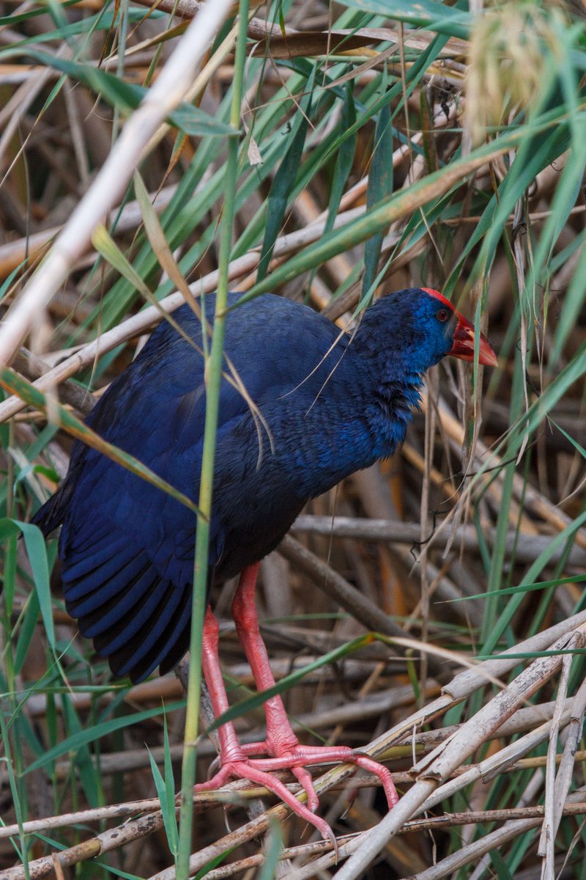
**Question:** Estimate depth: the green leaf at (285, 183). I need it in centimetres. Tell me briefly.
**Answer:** From the viewpoint of this photo, the green leaf at (285, 183) is 100.6 centimetres away.

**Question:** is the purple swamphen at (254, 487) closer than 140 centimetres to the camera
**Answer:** Yes.

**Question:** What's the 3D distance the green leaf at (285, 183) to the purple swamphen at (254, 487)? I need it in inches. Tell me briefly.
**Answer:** The distance from the green leaf at (285, 183) to the purple swamphen at (254, 487) is 9.6 inches.

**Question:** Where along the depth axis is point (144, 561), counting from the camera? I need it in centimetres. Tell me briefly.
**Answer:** Point (144, 561) sits 116.9 centimetres from the camera.

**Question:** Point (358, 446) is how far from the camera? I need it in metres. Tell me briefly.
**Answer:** Point (358, 446) sits 1.137 metres from the camera.

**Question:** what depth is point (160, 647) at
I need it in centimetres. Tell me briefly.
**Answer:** The estimated depth of point (160, 647) from the camera is 114.4 centimetres.

